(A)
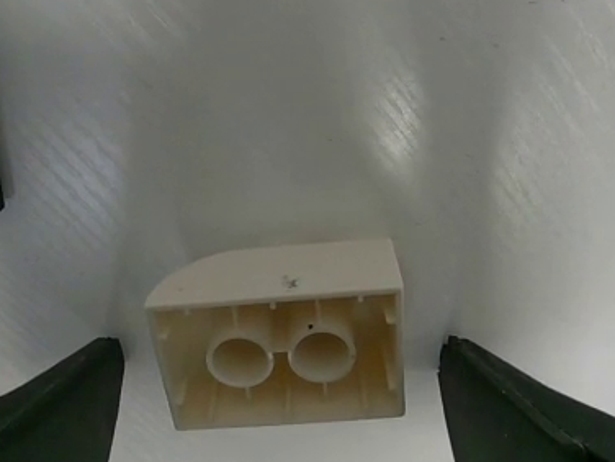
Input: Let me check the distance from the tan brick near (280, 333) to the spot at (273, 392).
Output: 1.4cm
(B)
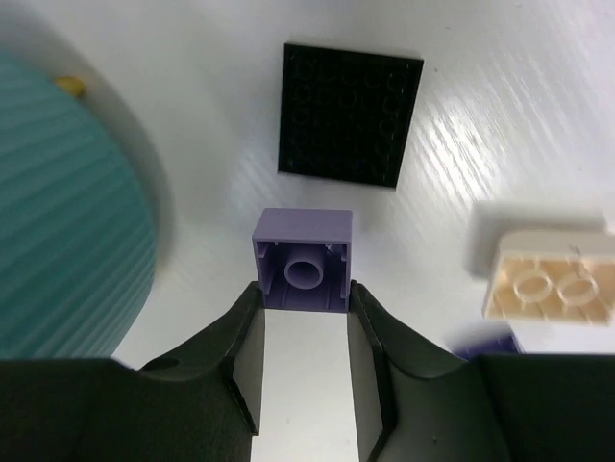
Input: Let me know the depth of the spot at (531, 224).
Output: 15.3cm
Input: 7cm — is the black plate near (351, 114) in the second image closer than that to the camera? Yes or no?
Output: no
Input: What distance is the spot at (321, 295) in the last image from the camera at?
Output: 13.9cm
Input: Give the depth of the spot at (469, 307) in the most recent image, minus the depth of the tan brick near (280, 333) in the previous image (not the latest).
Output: 5.2cm
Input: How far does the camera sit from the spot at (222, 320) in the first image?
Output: 12.3cm
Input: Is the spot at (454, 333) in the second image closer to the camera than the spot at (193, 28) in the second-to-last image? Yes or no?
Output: no
